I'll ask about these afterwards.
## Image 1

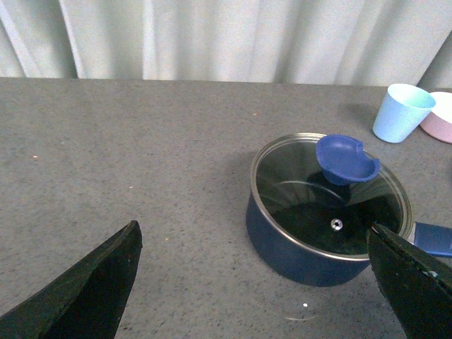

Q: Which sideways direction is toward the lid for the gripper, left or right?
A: Right.
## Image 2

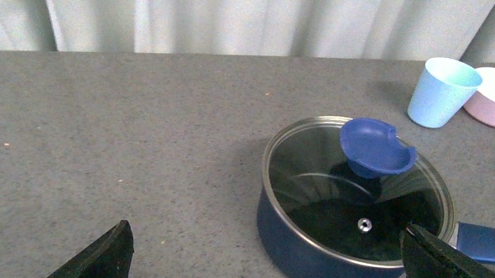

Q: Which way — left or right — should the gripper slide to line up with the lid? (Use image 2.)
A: Right.
